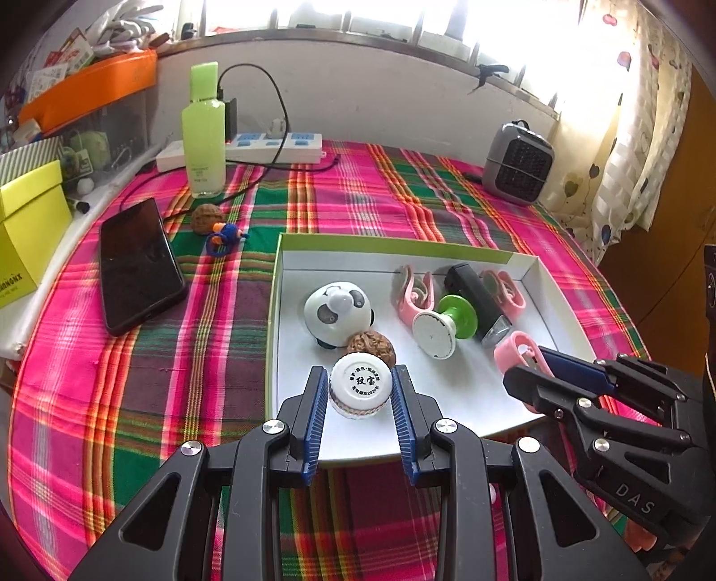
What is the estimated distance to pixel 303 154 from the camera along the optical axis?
33.1cm

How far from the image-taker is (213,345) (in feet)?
0.511

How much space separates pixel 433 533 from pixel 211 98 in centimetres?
38.8

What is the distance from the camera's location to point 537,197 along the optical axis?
0.378 m

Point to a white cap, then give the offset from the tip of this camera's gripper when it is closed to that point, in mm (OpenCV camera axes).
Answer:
(360,388), offset (1, -1, -23)

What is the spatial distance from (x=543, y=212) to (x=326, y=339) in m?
0.493

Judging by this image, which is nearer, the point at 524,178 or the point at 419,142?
the point at 524,178

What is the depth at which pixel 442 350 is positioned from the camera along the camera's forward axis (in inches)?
6.47

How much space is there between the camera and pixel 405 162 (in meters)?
0.408

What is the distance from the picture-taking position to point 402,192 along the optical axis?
32.8cm

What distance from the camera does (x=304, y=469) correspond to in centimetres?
6.7

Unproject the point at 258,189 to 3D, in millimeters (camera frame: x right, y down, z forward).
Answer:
(-112, -130, 279)

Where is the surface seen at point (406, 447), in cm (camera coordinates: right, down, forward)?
(1.5, 4.4, 7.6)

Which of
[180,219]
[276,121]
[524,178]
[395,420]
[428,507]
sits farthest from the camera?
[524,178]

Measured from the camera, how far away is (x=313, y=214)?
26.0cm

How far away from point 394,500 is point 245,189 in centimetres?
31.6

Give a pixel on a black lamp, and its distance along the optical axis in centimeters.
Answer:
(477, 300), 18.6 centimeters

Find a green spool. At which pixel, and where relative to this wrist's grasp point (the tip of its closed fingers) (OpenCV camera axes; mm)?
[441, 326], offset (50, -21, 28)

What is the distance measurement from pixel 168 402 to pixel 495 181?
0.484 m

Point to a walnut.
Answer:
(370, 347)

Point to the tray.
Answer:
(280,286)

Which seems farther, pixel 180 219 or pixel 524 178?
pixel 524 178

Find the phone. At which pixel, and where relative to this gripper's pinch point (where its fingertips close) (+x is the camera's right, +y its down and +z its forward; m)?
(137,264), offset (-0.183, -0.068, 0.042)
